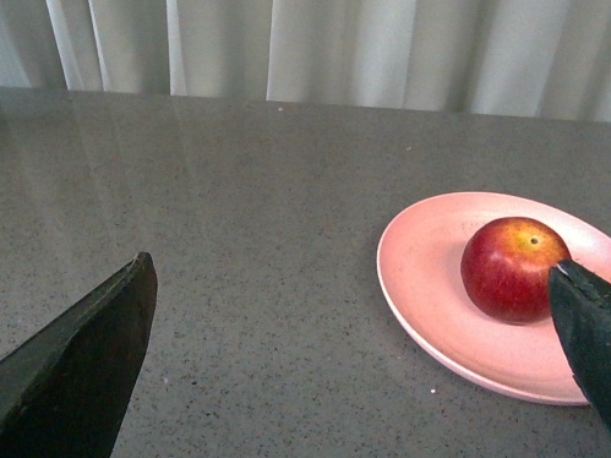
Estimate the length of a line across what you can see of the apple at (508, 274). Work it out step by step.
Actual size ≈ 8.0 cm
Edges: (493, 318), (529, 219)
Size in the image = √((529 - 493)² + (318 - 219)²) = 105 px
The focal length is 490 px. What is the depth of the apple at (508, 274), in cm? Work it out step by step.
Distance from the camera = focal length × actual size / size in the image = 490 × 8.0 / 105 = 37.3 cm
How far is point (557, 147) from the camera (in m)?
0.642
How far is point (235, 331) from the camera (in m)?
0.381
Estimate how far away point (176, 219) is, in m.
0.503
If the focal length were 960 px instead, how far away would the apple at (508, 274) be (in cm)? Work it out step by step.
Distance from the camera = focal length × actual size / size in the image = 960 × 8.0 / 105 = 73.1 cm
